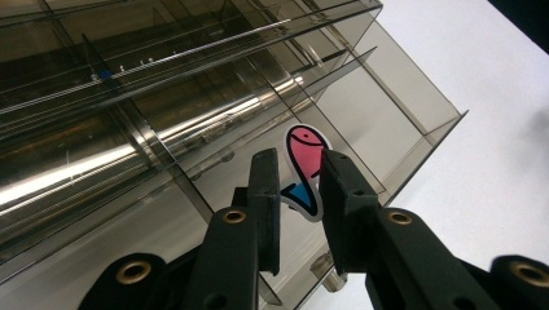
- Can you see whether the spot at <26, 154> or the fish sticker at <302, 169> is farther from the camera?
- The spot at <26, 154>
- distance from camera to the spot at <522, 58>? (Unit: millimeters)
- 432 mm
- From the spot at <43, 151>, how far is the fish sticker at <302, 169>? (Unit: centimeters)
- 16.9 cm
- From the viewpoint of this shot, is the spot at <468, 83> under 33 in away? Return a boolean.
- True
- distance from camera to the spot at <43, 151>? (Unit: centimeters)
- 17.2 cm
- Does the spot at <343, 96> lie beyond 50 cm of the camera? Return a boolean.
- False
